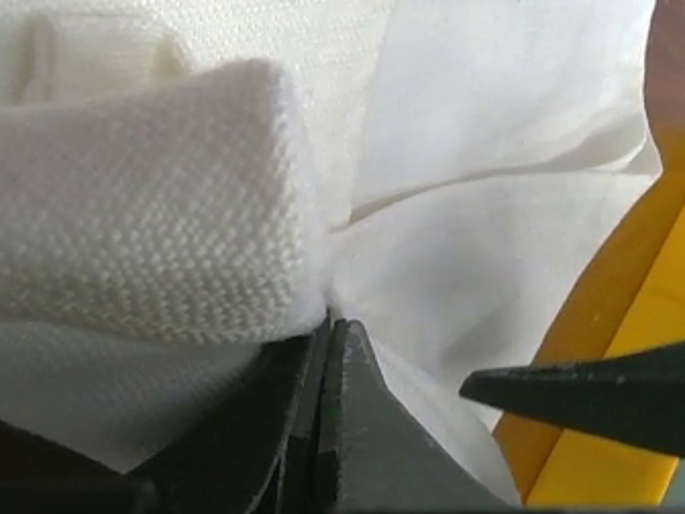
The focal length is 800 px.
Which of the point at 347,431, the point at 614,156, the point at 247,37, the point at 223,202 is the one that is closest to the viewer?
the point at 223,202

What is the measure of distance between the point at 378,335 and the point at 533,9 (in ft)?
0.303

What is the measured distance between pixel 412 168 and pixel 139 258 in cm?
12.0

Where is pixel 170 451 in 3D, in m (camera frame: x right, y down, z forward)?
(-0.018, 0.021, 0.087)

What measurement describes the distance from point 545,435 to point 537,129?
0.827 feet

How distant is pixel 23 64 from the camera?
91 mm

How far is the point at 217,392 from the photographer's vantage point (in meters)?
0.120

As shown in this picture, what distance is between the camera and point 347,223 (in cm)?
16.0

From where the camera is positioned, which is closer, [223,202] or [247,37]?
[223,202]

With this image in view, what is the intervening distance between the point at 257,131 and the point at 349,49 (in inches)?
3.45

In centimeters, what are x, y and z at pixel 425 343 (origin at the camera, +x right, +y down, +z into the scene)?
(2.2, 2.3, 21.3)

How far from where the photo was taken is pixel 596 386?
0.654 ft

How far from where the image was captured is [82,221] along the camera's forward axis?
2.42 inches

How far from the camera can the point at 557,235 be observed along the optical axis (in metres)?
0.256

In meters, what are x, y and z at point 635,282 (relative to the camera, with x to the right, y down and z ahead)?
(0.184, 0.016, 0.494)

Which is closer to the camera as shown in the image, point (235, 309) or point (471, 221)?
point (235, 309)

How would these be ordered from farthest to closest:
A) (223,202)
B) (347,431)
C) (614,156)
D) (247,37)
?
(614,156) > (247,37) > (347,431) > (223,202)

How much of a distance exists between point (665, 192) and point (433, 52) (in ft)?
1.156

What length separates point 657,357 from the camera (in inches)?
7.59

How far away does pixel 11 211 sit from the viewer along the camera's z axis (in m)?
0.062

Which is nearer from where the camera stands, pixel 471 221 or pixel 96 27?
pixel 96 27

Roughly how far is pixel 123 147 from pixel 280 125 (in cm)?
1.3

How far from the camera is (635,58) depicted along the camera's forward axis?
0.865 feet
